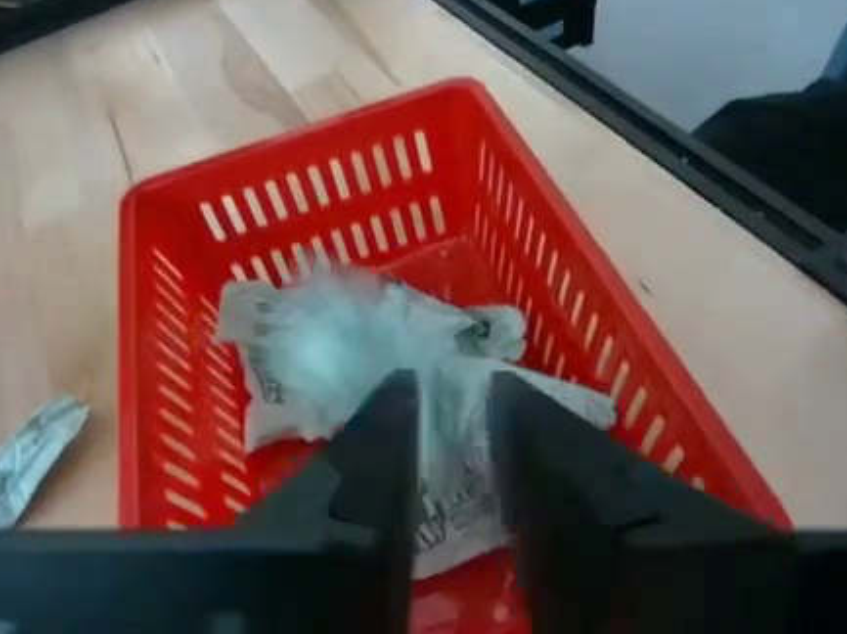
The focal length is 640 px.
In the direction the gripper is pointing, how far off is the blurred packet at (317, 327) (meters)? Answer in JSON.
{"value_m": 0.073}

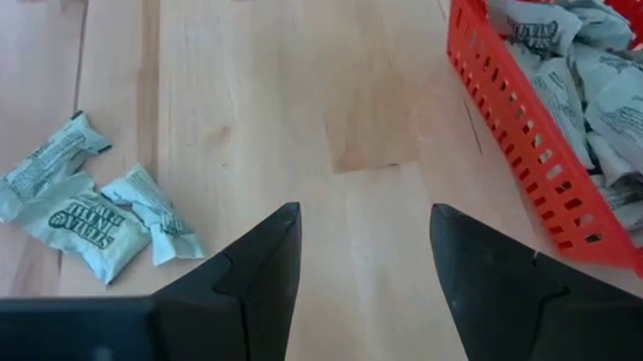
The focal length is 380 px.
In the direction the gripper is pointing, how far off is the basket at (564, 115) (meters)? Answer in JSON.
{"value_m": 0.064}

